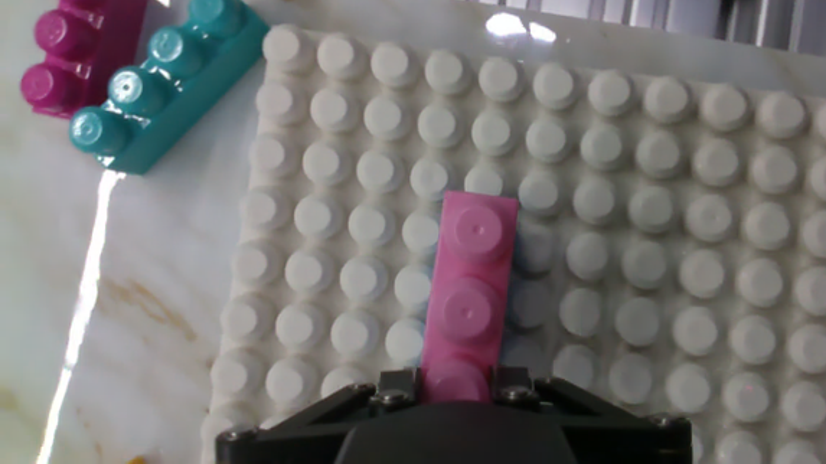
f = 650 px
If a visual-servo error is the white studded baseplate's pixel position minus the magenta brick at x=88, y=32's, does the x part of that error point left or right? right
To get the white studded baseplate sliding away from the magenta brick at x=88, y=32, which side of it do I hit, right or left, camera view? left
